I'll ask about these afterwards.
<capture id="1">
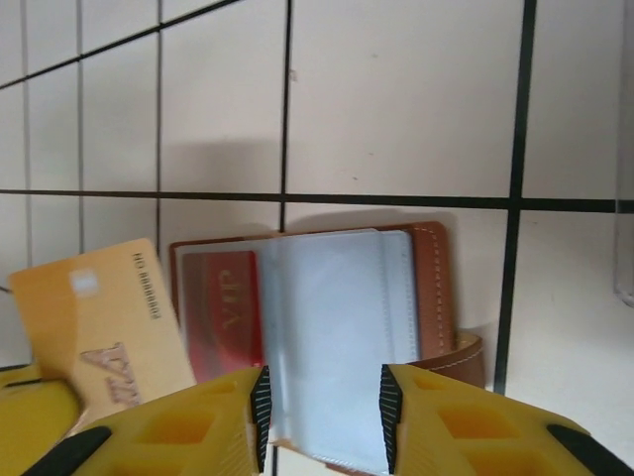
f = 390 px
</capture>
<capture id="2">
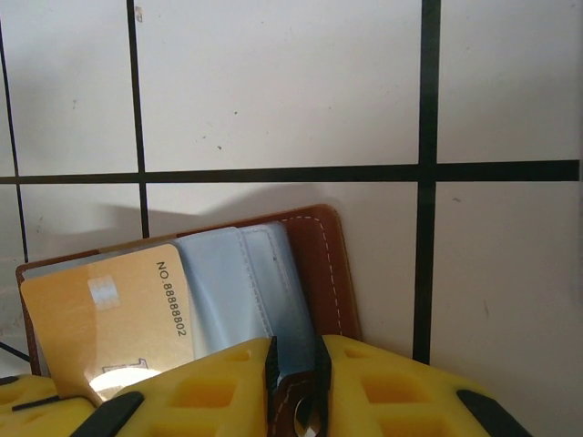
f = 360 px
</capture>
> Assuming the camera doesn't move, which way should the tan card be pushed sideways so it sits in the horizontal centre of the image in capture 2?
right
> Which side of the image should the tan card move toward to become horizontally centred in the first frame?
right
